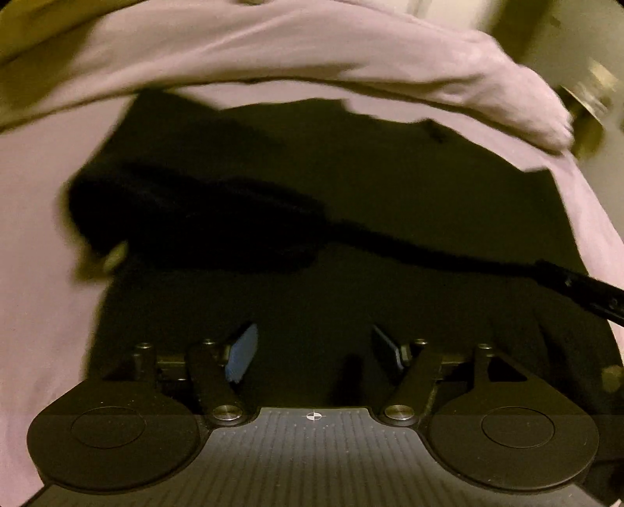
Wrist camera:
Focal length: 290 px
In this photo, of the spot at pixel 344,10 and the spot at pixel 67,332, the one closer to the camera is the spot at pixel 67,332.
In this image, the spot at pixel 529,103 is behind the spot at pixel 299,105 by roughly 5 in.
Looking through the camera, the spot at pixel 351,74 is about 16 in away.
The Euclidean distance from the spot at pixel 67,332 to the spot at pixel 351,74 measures 20 in.
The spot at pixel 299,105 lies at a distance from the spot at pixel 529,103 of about 22 in.
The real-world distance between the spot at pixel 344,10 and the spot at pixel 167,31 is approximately 12 in.
